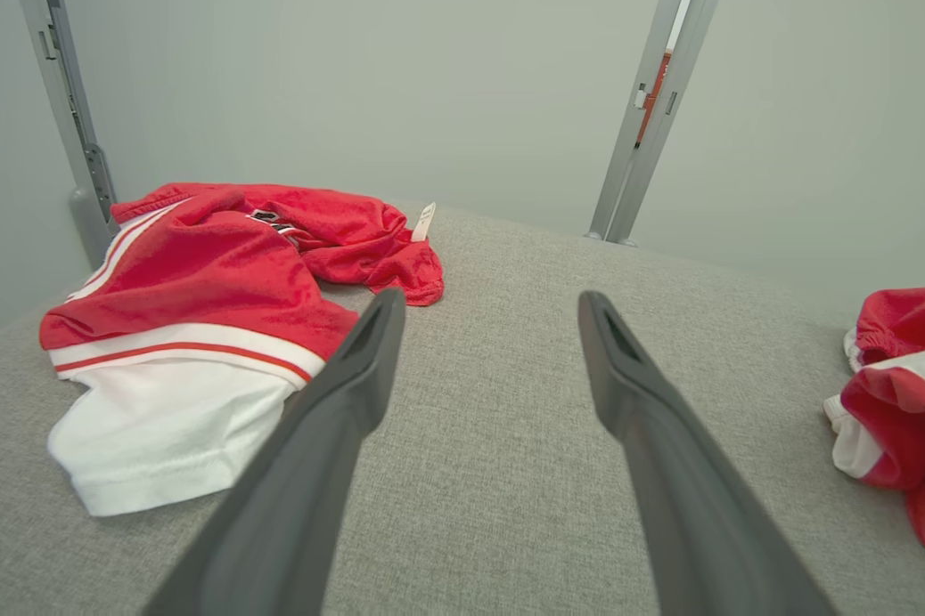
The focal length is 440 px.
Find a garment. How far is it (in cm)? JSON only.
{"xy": [198, 329], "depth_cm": 22.7}
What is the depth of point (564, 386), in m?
0.270
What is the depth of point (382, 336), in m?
0.086
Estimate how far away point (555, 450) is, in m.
0.232
